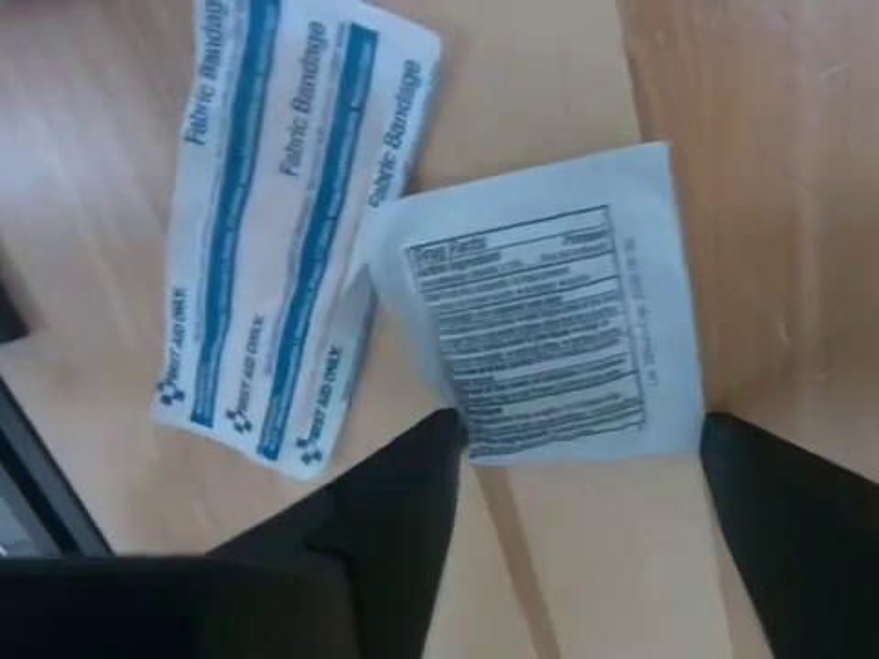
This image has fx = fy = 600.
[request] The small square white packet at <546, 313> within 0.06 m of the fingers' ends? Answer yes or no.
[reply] Yes
